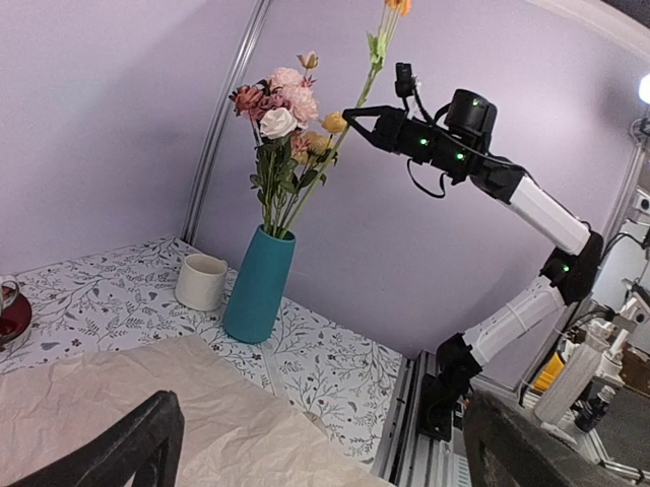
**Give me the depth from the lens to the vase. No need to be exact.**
591 millimetres

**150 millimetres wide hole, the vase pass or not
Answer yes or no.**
yes

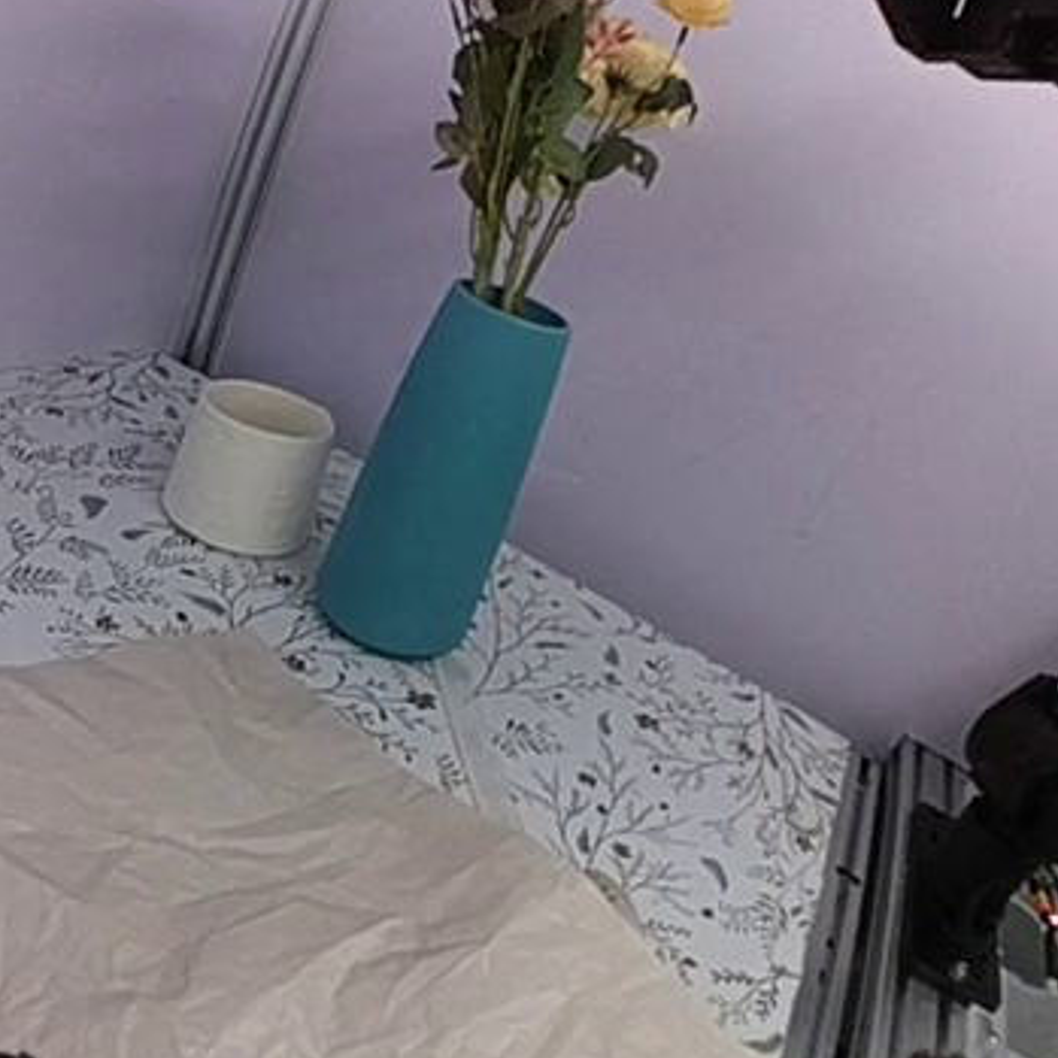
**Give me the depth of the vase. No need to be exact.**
571 millimetres

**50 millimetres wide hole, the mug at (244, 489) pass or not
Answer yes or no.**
no

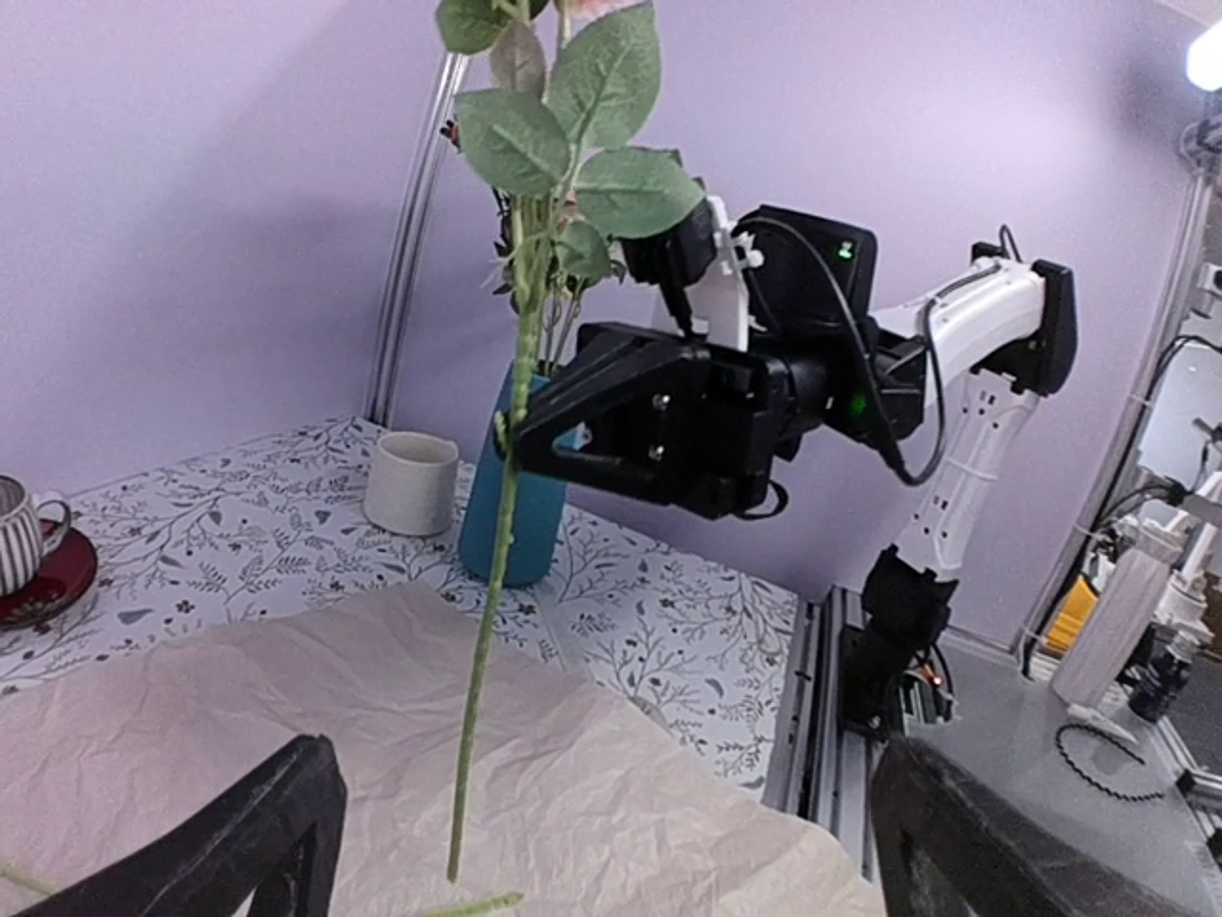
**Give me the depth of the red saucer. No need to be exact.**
398 millimetres

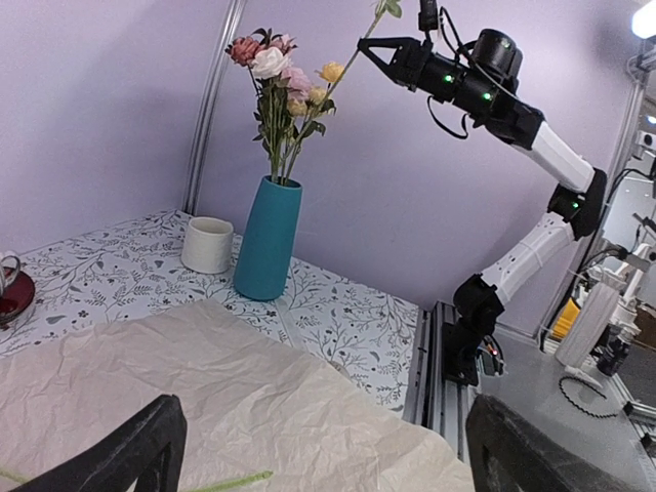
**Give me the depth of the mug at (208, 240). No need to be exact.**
627 millimetres

